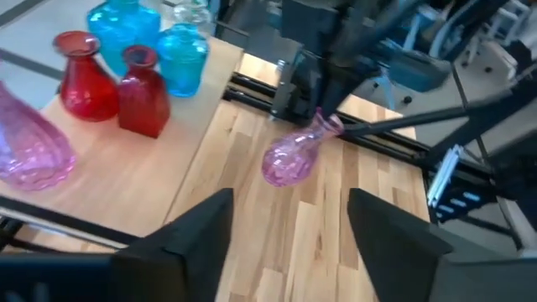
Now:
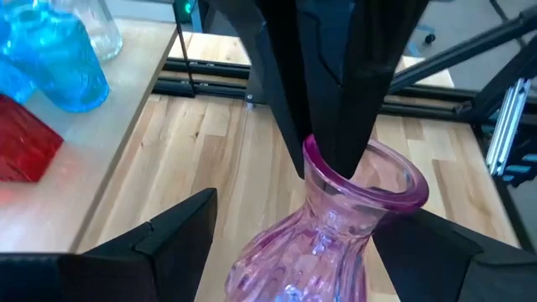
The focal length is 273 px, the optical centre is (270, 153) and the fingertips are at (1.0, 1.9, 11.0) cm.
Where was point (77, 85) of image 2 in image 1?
[189, 80]
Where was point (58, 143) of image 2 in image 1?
[169, 116]
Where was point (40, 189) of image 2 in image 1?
[158, 143]
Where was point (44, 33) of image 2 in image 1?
[188, 47]
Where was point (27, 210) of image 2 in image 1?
[151, 155]
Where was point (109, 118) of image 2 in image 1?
[198, 105]
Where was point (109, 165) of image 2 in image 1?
[201, 137]
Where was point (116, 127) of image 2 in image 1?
[204, 113]
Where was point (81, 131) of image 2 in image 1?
[182, 110]
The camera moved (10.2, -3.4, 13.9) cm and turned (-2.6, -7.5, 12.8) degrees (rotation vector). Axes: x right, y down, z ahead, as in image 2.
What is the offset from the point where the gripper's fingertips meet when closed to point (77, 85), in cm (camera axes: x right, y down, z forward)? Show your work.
Same point in image 1: (189, 80)
Lens distortion: small
Corrected for the turn = (189, 80) rotated by (2.6, 7.5, -12.8) degrees = (211, 85)
Parallax in x = 211 − 77 = 134 px
Pixels from centre = 211 − 270 = -59 px
Depth = (focal length × move right − pixels from centre × move ahead) ÷ parallax = (273 × 10.2 − (-59) × 13.9) ÷ 134 = (2784.6 − (-820.1)) ÷ 134 = 3604.7 ÷ 134 = 26.9 cm
Right of the camera ≈ -19.3 cm
Down from the camera ≈ -6.8 cm
Offset = (right, down, depth) − fingertips = (-19.3, -6.8, 26.9) − (1.0, 1.9, 11.0) = (-20.3, -8.7, 15.9) cm
If I closed now, would that point be between the fingertips? no
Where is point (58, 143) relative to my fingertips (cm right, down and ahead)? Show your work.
Same point in image 1: (169, 116)
Lens distortion: small
Corrected for the turn = (169, 116) rotated by (2.6, 7.5, -12.8) degrees = (201, 124)
Parallax in x = 201 − 58 = 143 px
Pixels from centre = 201 − 270 = -69 px
Depth = (focal length × move right − pixels from centre × move ahead) ÷ parallax = (273 × 10.2 − (-69) × 13.9) ÷ 143 = (2784.6 − (-959.1)) ÷ 143 = 3743.7 ÷ 143 = 26.2 cm
Right of the camera ≈ -20.6 cm
Down from the camera ≈ -0.9 cm
Offset = (right, down, depth) − fingertips = (-20.6, -0.9, 26.2) − (1.0, 1.9, 11.0) = (-21.6, -2.8, 15.2) cm
If I closed now, would that point be between the fingertips? no
